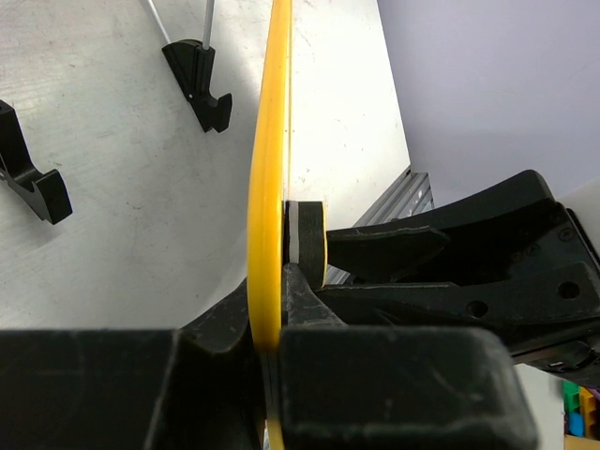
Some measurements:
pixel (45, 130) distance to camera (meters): 0.219
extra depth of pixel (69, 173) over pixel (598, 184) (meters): 0.064
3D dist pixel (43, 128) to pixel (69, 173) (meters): 0.029
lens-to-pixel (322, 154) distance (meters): 0.462
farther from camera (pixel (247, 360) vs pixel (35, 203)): pixel (35, 203)
